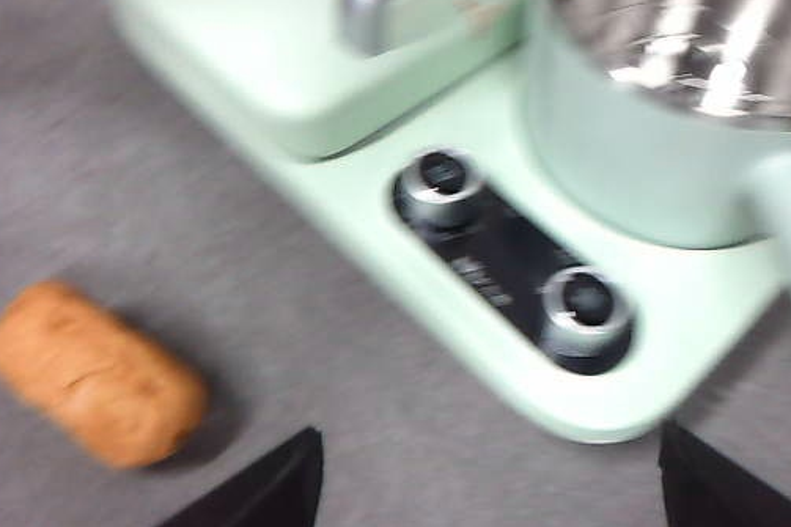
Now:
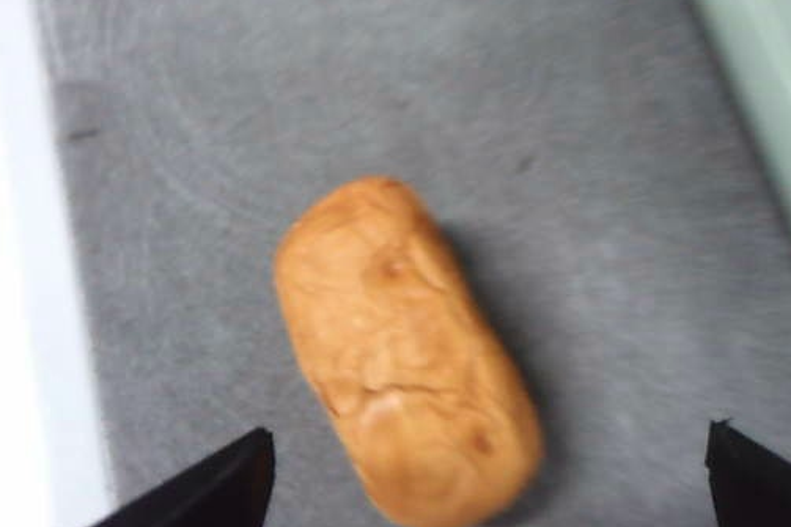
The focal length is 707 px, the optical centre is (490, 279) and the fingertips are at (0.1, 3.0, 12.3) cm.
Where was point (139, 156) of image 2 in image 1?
out of view
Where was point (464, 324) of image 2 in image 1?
[109, 331]
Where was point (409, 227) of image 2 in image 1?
[59, 299]
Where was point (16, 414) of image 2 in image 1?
out of view
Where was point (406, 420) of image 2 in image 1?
[92, 392]
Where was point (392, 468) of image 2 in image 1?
[95, 423]
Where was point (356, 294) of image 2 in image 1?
[37, 343]
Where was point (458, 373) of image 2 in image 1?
[115, 356]
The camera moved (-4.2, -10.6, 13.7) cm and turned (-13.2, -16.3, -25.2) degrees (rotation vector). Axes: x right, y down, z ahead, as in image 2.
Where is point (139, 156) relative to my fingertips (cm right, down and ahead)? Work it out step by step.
Same point in image 1: out of view, so can't triangulate
Depth by eye ≈ 23.1 cm
Right of the camera = (x - centre x) · depth / focal length = (139 - 490) · 23.1 / 707 = -11.5 cm
Down from the camera = (y - centre y) · depth / focal length = (156 - 279) · 23.1 / 707 = -4.0 cm
Offset = (right, down, depth) - fingertips = (-11.5, -4.0, 23.1) - (0.1, 3.0, 12.3) = (-11.6, -7.0, 10.8) cm
Between the fingers? no
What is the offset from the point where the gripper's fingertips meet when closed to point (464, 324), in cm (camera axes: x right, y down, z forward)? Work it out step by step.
Same point in image 1: (109, 331)
Lens distortion: small
Without the rotation = (109, 331) rotated by (13.2, 16.3, 25.2) degrees = (374, 59)
Disparity in y = 59 - 324 = -265 px
Pixels from centre = 59 - 279 = -220 px
Depth = (focal length · move down - pixels from centre · move ahead) / disparity = (707 · (-10.6) - (-220) · 13.7) / (-265) = (-7494.2 - (-3014)) / (-265) = -4480.2 / (-265) = 16.9 cm
Right of the camera = (x - centre x) · depth / focal length = (464 - 490) · 16.9 / 707 = -0.6 cm
Down from the camera = (y - centre y) · depth / focal length = (324 - 279) · 16.9 / 707 = 1.1 cm
Offset = (right, down, depth) - fingertips = (-0.6, 1.1, 16.9) - (0.1, 3.0, 12.3) = (-0.7, -1.9, 4.6) cm
Between the fingers? no
